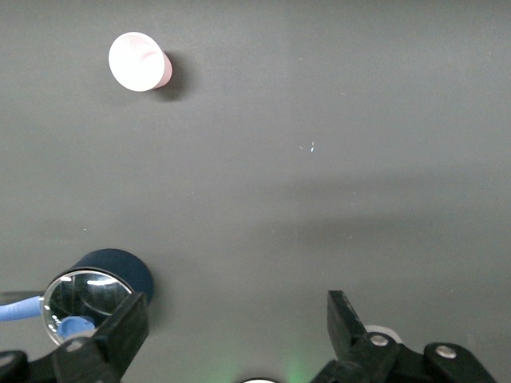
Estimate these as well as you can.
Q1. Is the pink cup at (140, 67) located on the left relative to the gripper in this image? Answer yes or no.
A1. yes

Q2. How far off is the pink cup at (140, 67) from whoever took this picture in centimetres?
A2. 44.3

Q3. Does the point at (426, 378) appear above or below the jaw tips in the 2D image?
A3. below

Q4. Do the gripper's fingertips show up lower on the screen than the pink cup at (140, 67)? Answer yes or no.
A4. yes

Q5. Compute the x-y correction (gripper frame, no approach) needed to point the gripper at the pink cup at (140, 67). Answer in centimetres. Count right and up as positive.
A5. -15.9, 22.1

